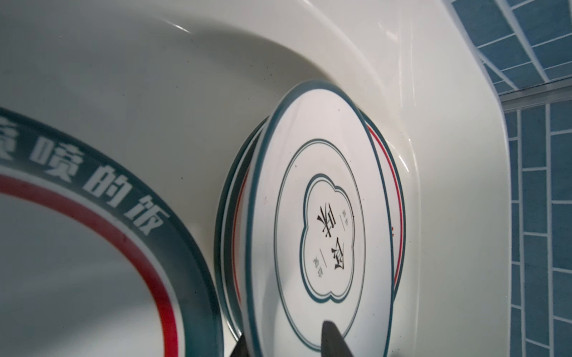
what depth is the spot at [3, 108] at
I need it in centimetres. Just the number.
8.5
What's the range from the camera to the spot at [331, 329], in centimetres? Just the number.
8.5
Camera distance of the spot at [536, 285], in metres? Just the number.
0.484
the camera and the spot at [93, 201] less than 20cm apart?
Yes
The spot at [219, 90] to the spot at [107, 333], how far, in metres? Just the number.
0.112
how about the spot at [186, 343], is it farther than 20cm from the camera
No
